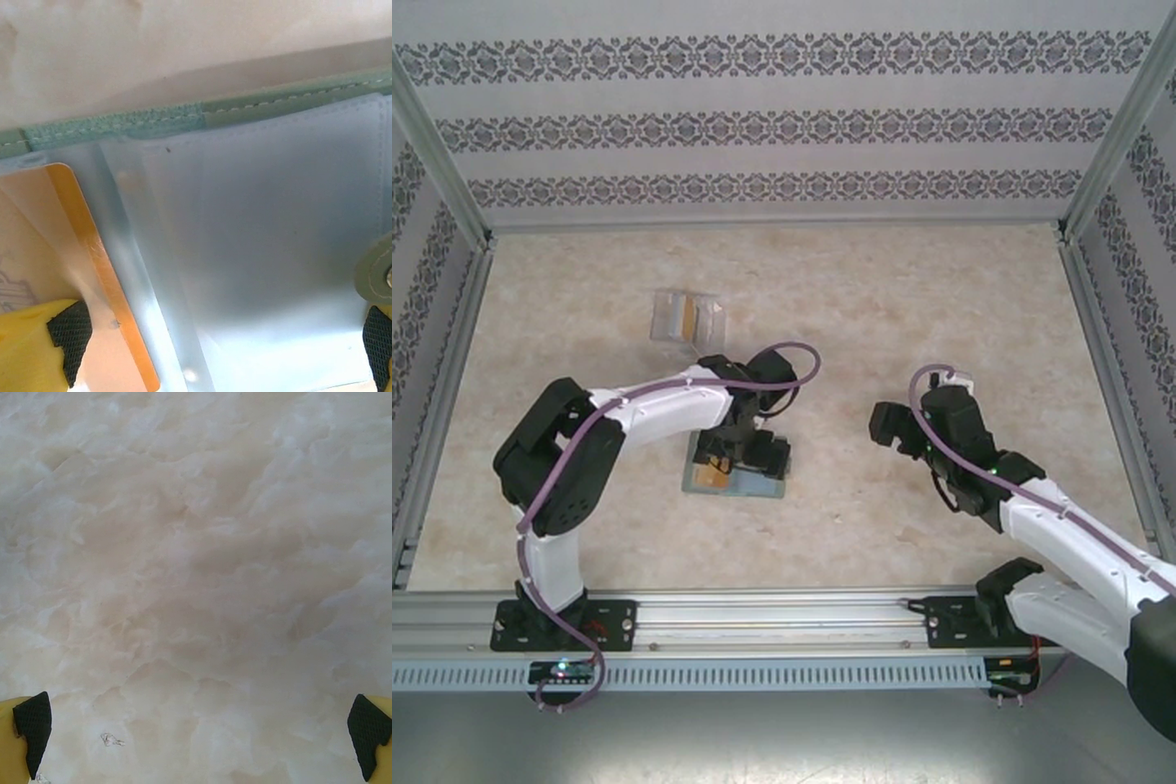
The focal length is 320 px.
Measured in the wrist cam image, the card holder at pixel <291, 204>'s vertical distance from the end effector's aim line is 3.6 centimetres up.
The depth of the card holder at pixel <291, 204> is 8.0 centimetres.
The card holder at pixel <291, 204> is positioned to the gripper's right.
